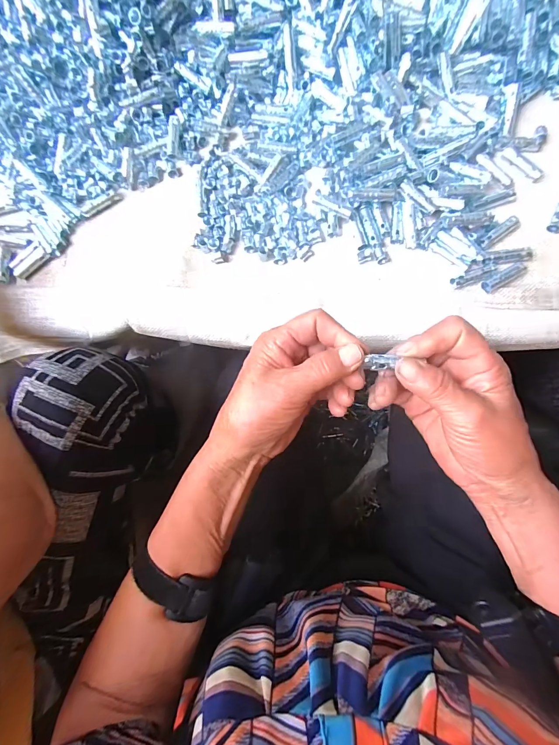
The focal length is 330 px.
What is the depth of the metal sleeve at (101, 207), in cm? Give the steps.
Edges: (81, 212), (123, 196)
Physical size ≈ 4.9 cm
Size in pixels = √((123 − 81)² + (212 − 196)²) = 45 px
Depth = focal length × physical size ÷ size in pixels = 330 × 4.9 ÷ 45 = 35.9 cm
